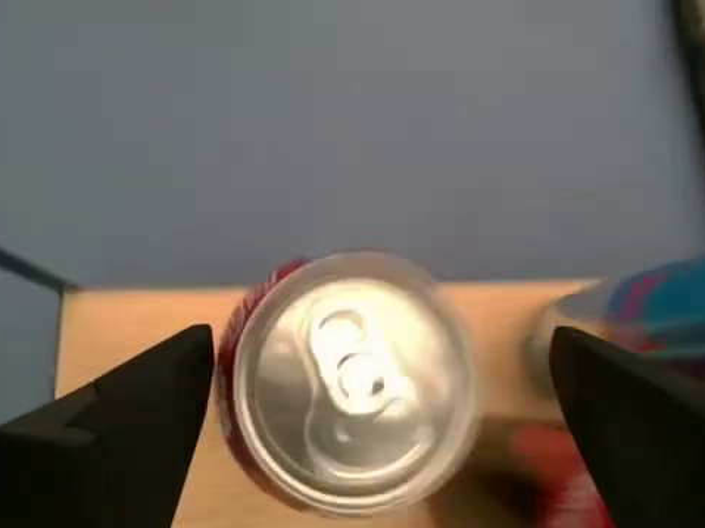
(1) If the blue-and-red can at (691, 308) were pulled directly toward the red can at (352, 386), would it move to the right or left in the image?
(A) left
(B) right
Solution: A
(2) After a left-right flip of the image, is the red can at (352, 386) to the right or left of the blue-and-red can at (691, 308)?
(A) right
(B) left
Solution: A
